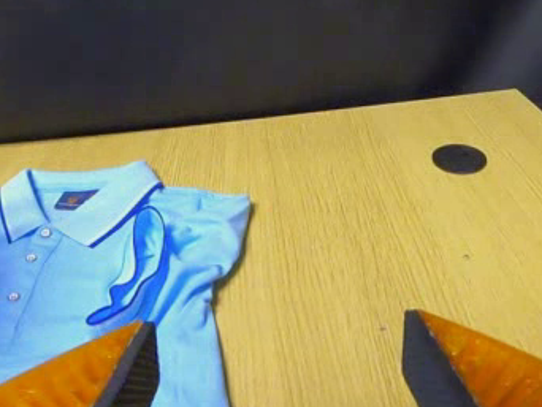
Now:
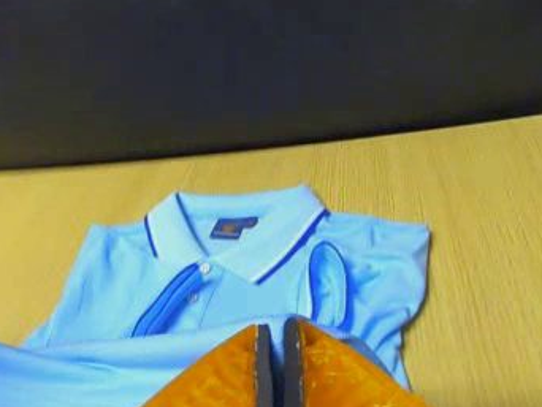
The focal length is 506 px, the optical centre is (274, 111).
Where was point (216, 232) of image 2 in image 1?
[60, 203]
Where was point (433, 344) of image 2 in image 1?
[244, 300]
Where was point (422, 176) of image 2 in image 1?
[251, 155]
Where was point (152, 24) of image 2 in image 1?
[12, 12]
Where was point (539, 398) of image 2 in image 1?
[345, 352]
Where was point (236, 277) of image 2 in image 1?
[73, 241]
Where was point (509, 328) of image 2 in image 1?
[317, 288]
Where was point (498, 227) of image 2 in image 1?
[315, 199]
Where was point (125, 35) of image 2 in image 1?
out of view
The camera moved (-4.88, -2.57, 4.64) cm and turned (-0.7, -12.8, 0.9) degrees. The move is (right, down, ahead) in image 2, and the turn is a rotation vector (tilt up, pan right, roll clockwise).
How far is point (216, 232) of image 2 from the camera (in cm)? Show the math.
In image 1: (60, 203)
Lens distortion: too large to triangulate
Depth ≈ 44.6 cm
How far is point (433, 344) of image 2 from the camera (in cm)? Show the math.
In image 1: (244, 300)
Lens distortion: too large to triangulate
Depth ≈ 29.2 cm
